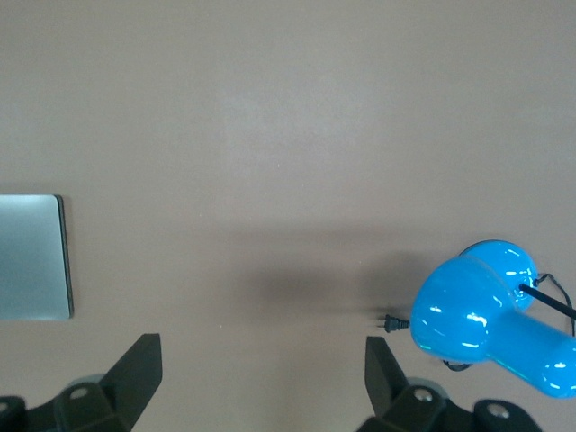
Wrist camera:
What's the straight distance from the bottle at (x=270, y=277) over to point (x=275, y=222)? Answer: I can't tell, because I don't see any bottle.
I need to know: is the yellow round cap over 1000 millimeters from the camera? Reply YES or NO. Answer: This photo doesn't show any yellow round cap.
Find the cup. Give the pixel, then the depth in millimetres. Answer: I can't tell, because I don't see any cup.
At which pixel can you see the laptop, and how far away, in millimetres? Answer: (x=31, y=256), 570 millimeters
Tell me which of point (x=465, y=284) and point (x=274, y=312) sits nearer to the lens. Answer: Point (x=465, y=284) is nearer.
Is it more than 220 millimeters from the camera to point (x=482, y=92)? Reply YES or NO. Answer: YES.
